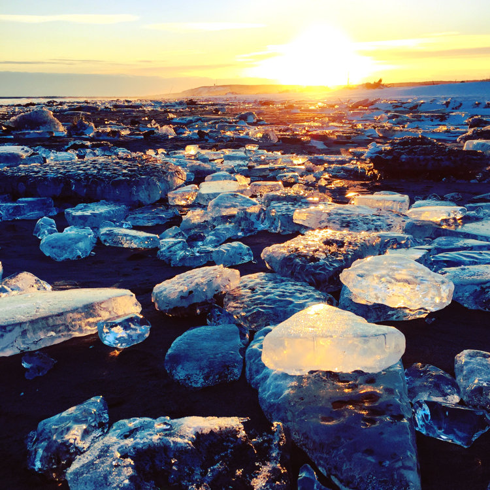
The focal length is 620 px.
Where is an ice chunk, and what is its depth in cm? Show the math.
Position in the image: (331, 343)
Edge pixels: (264, 342), (404, 343)
Span in the image = √((404 − 264)² + (343 − 342)²) = 140 px
True span ≈ 29.0 cm
Distance = focal length × true span / span in the image = 620 × 29.0 / 140 = 128.4 cm
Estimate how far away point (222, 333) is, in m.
1.547
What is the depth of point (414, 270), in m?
1.707
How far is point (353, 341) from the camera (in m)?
1.267
